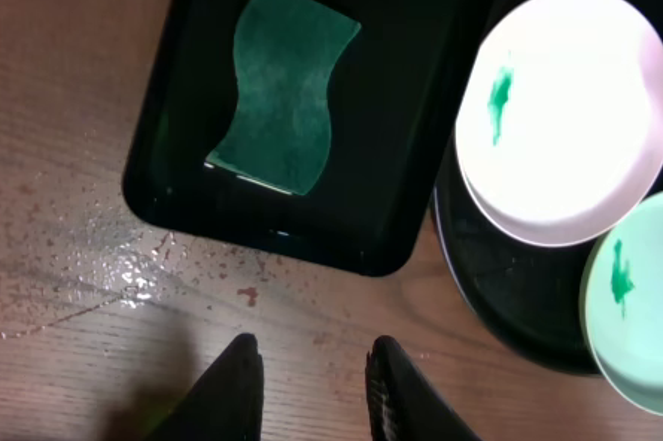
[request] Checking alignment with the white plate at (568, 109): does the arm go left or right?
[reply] Hmm, right.
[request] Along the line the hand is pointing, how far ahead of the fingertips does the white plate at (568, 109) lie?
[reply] 28.3 cm forward.
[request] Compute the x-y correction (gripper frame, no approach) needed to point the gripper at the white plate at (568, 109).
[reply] Go 19.1 cm right and 3.3 cm down.
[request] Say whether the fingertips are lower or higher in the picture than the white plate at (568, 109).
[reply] In the picture, the fingertips appear lower than the white plate at (568, 109).
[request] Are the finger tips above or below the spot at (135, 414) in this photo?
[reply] In the photo, the finger tips are above the spot at (135, 414).
